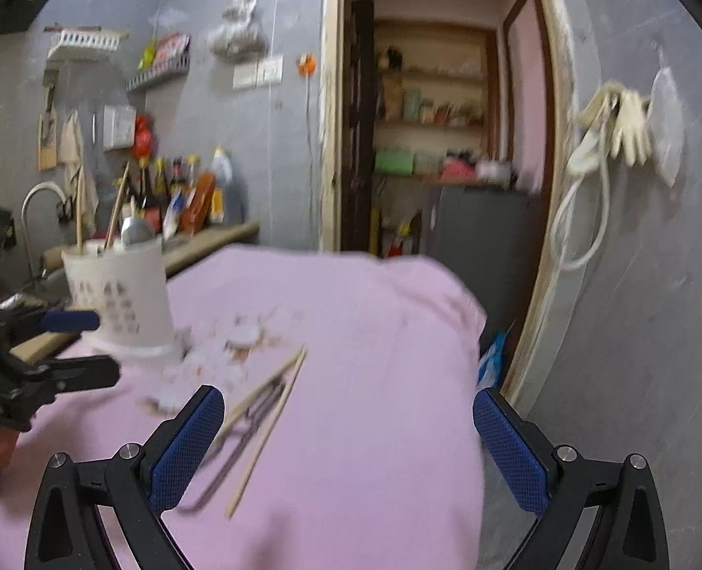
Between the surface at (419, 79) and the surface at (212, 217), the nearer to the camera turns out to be the surface at (212, 217).
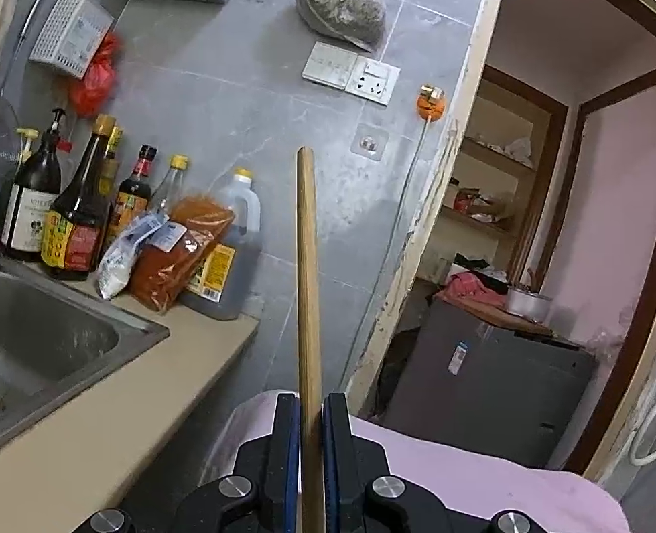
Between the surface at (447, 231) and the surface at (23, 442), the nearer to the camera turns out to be the surface at (23, 442).
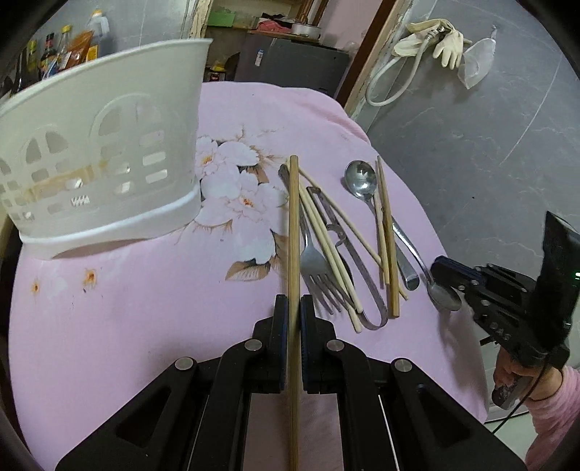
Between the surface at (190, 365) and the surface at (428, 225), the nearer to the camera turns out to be the surface at (190, 365).
